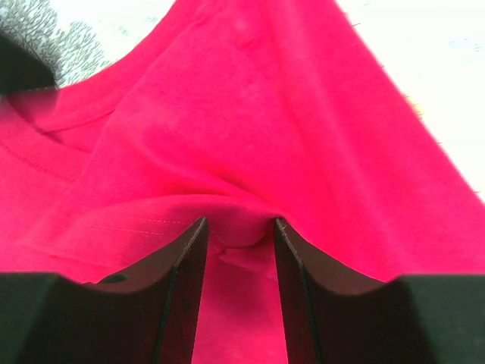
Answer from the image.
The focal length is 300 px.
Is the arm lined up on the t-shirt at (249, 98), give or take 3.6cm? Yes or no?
yes
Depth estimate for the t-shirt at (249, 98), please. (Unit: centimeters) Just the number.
17.5
